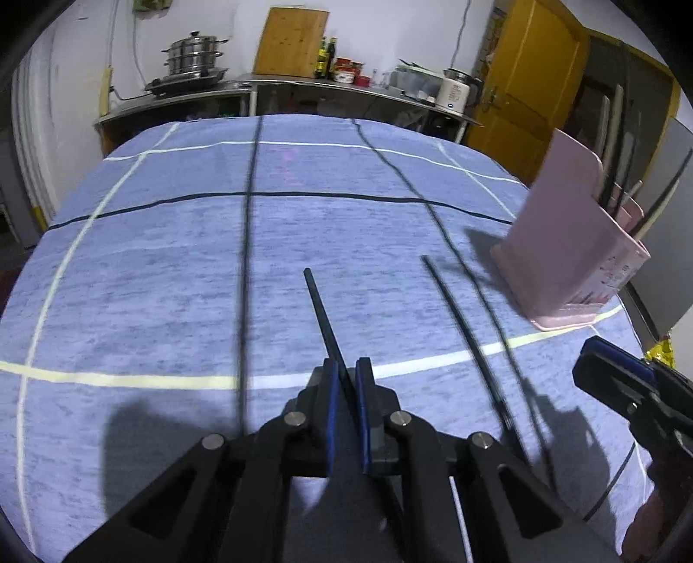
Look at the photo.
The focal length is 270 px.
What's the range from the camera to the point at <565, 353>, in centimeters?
15.9
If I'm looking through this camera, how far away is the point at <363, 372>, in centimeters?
10.6
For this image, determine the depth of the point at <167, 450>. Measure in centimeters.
8.4
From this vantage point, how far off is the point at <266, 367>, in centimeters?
12.1
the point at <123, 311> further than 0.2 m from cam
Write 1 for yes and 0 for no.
0
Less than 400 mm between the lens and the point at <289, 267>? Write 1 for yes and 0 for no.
1
